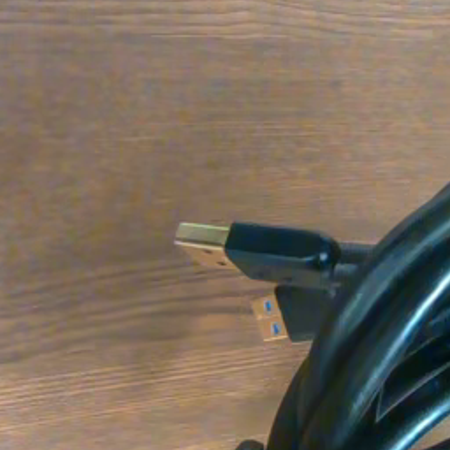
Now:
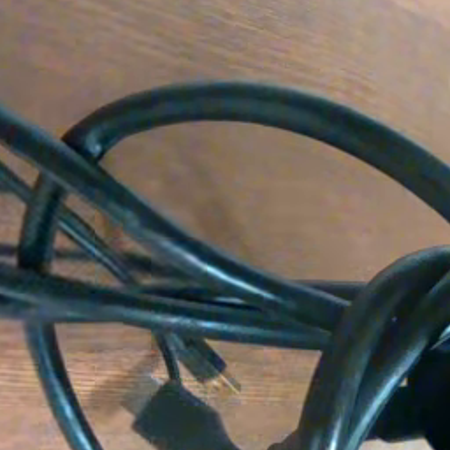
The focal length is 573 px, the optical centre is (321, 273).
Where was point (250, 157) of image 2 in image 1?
[148, 112]
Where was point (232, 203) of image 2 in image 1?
[138, 166]
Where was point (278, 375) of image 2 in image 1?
[233, 342]
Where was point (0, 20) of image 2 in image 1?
out of view
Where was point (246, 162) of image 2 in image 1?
[145, 118]
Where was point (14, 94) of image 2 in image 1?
out of view
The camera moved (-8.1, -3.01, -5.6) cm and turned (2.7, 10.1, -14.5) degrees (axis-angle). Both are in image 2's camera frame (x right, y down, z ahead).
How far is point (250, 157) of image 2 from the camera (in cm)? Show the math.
In image 1: (148, 112)
Lens distortion: small
With the camera's turn undone = (148, 112) rotated by (-2.7, -10.1, 14.5) degrees = (81, 78)
Shift in x = 81 - 250 = -169 px
Pixels from centre = 81 - 321 = -240 px
Depth = (focal length * move right - pixels from centre * move ahead) / shift = (573 * (-8.1) - (-240) * (-5.6)) / (-169) = (-4641.3 - 1344) / (-169) = -5985.3 / (-169) = 35.4 cm
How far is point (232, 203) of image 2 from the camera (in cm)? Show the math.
In image 1: (138, 166)
Lens distortion: small
With the camera's turn undone = (138, 166) rotated by (-2.7, -10.1, 14.5) degrees = (55, 129)
Shift in x = 55 - 232 = -177 px
Pixels from centre = 55 - 321 = -266 px
Depth = (focal length * move right - pixels from centre * move ahead) / shift = (573 * (-8.1) - (-266) * (-5.6)) / (-177) = (-4641.3 - 1489.6) / (-177) = -6130.9 / (-177) = 34.6 cm
